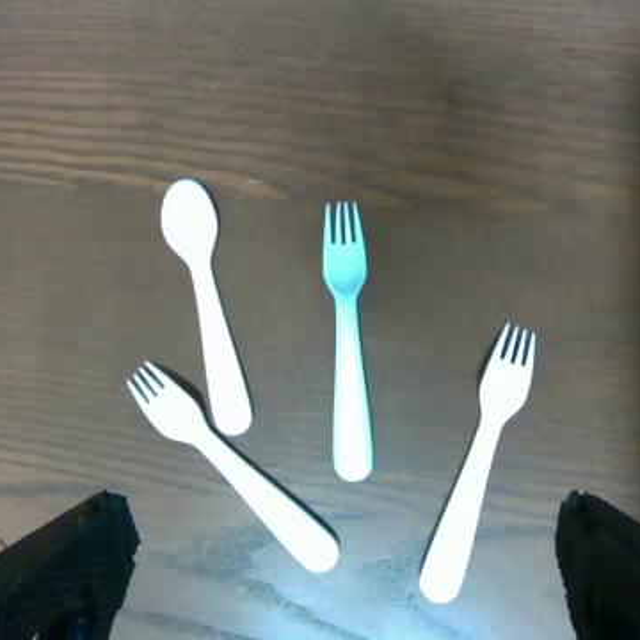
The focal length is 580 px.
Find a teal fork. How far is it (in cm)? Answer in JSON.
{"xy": [344, 240], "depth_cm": 34.4}
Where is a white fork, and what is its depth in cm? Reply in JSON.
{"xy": [505, 381], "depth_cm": 32.6}
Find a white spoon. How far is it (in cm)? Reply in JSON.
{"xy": [189, 224], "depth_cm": 35.4}
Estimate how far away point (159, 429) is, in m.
0.34
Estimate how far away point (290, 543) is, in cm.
32.6
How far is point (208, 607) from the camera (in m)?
0.33
